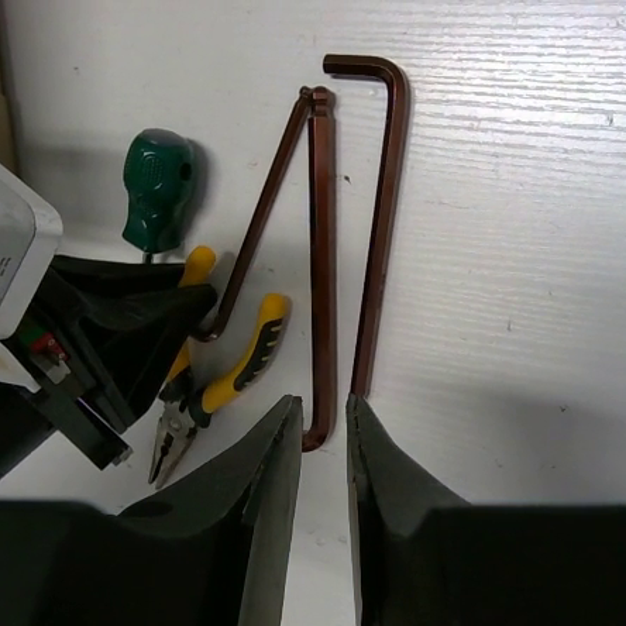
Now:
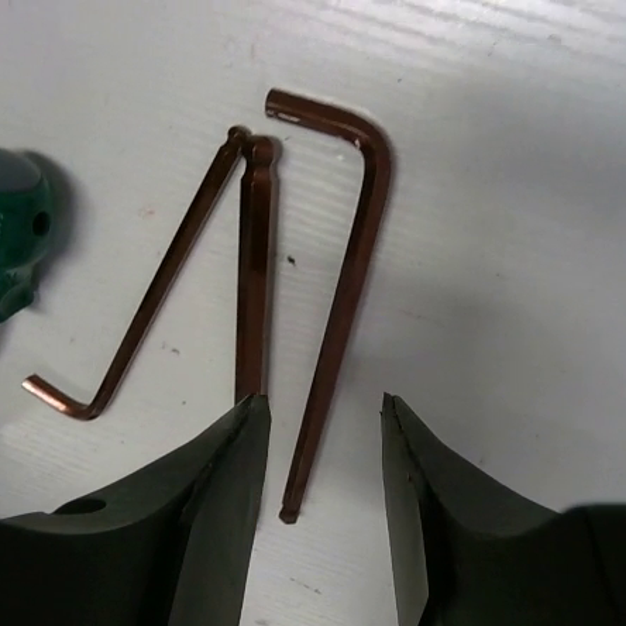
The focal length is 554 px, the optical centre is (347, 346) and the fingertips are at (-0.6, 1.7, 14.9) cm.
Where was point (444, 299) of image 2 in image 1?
[455, 189]
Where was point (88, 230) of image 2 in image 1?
[216, 185]
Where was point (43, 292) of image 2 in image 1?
[187, 235]
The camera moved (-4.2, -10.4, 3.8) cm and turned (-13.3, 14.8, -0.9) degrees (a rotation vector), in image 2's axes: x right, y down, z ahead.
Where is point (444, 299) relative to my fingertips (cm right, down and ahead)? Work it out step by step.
Match in image 1: (455, 189)
Lens distortion: small
Without the rotation = (455, 189) rotated by (13.3, -14.8, 0.9) degrees = (317, 42)
Disparity in y = 42 - 299 = -257 px
Pixels from centre = 42 - 346 = -304 px
Depth = (focal length × move down - pixels from centre × move ahead) / disparity = (554 × (-10.4) - (-304) × 3.8) / (-257) = (-5761.6 - (-1155.2)) / (-257) = -4606.4 / (-257) = 17.9 cm
Right of the camera = (x - centre x) × depth / focal length = (444 - 347) × 17.9 / 554 = 3.1 cm
Down from the camera = (y - centre y) × depth / focal length = (299 - 346) × 17.9 / 554 = -1.5 cm
From the fingertips = (right, down, depth) - fingertips = (3.1, -1.5, 17.9) - (-0.6, 1.7, 14.9) = (3.7, -3.2, 3.0) cm
Would closing now pinch that exact spot? no
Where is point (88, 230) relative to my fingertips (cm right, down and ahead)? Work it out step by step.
Match in image 1: (216, 185)
Lens distortion: small
Without the rotation = (216, 185) rotated by (13.3, -14.8, 0.9) degrees = (29, 0)
Disparity in y = 0 - 230 = -230 px
Pixels from centre = 0 - 346 = -346 px
Depth = (focal length × move down - pixels from centre × move ahead) / disparity = (554 × (-10.4) - (-346) × 3.8) / (-230) = (-5761.6 - (-1314.8)) / (-230) = -4446.8 / (-230) = 19.3 cm
Right of the camera = (x - centre x) × depth / focal length = (88 - 347) × 19.3 / 554 = -9.0 cm
Down from the camera = (y - centre y) × depth / focal length = (230 - 346) × 19.3 / 554 = -4.0 cm
From the fingertips = (right, down, depth) - fingertips = (-9.0, -4.0, 19.3) - (-0.6, 1.7, 14.9) = (-8.4, -5.7, 4.4) cm
Would closing now pinch that exact spot? no
